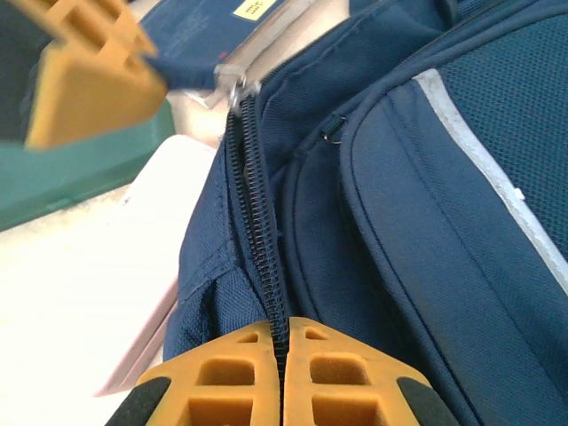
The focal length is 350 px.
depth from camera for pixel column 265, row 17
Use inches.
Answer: About 11.2in
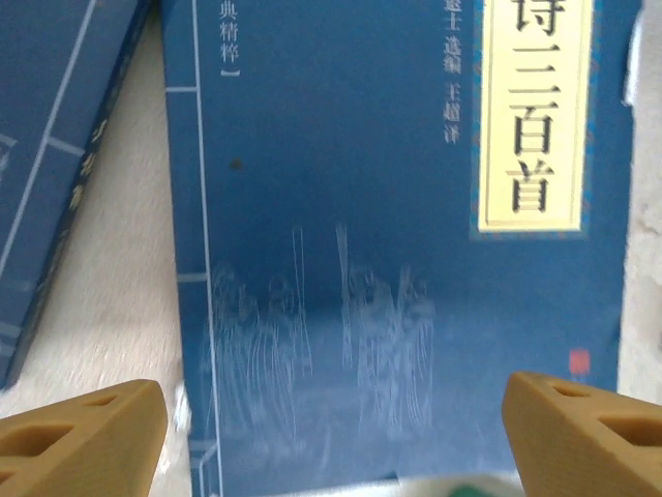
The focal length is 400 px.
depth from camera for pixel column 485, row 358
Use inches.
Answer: About 4.8in
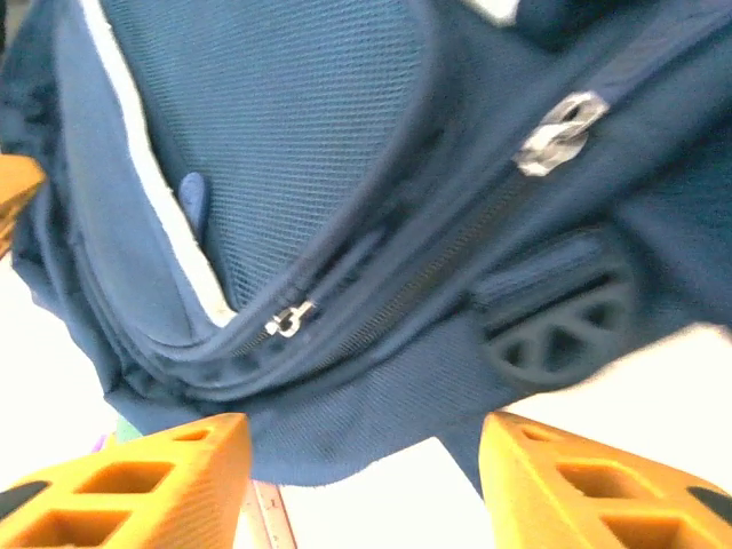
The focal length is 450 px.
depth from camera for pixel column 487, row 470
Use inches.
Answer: About 3.5in
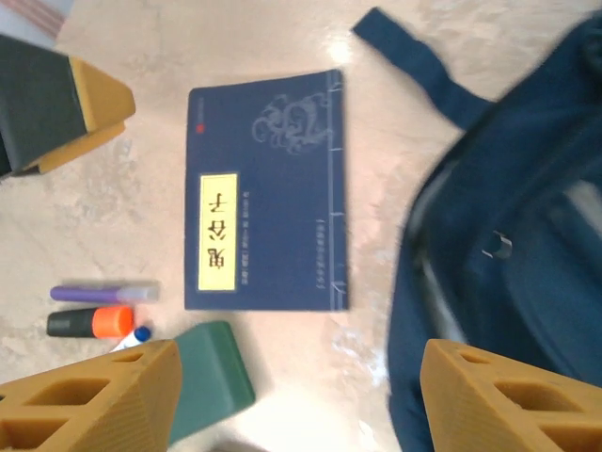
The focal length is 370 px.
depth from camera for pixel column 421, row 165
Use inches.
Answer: About 10.0in
